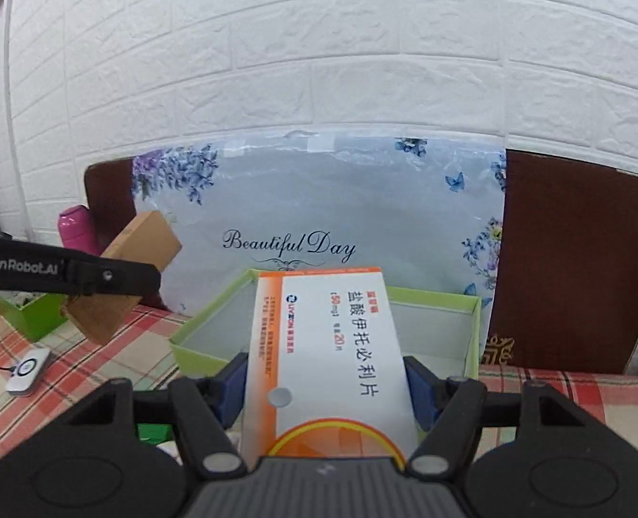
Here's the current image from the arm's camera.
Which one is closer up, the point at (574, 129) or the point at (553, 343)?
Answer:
point at (574, 129)
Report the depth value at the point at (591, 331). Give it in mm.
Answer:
313
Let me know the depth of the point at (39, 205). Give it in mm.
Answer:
658
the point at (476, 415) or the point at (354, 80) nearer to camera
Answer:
point at (476, 415)
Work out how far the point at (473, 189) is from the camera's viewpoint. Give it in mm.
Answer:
315
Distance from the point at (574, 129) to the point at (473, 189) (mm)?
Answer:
133
